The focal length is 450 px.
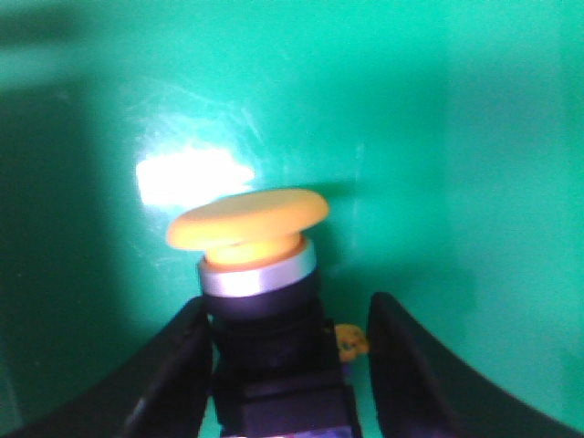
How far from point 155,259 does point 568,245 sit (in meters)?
0.124

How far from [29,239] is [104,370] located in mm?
45

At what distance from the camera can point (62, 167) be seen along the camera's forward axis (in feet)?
0.426

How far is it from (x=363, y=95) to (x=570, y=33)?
0.062 metres

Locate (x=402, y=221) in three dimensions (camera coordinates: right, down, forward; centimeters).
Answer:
(3.4, 0.4, 13.5)

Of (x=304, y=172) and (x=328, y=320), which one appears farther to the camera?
(x=304, y=172)

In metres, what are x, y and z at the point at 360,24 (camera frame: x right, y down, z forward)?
(0.020, -0.052, 0.128)

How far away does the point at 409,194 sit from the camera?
13.4 cm

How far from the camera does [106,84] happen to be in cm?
12.8

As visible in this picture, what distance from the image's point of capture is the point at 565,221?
0.136m

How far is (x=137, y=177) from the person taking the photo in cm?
13.1

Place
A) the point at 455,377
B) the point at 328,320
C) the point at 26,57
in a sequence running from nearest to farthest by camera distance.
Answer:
1. the point at 455,377
2. the point at 328,320
3. the point at 26,57

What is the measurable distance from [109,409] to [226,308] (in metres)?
0.034

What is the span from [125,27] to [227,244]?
0.073 meters

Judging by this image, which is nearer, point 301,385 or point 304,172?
point 301,385

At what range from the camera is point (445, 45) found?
0.425 feet

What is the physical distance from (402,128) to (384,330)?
0.194 ft

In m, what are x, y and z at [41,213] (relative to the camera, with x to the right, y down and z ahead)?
(-0.072, 0.002, 0.131)

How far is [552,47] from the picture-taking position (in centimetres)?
13.0

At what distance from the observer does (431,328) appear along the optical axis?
13.9 centimetres

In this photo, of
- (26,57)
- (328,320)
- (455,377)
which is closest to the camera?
(455,377)

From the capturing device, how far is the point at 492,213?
13.6cm

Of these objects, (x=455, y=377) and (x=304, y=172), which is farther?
(x=304, y=172)
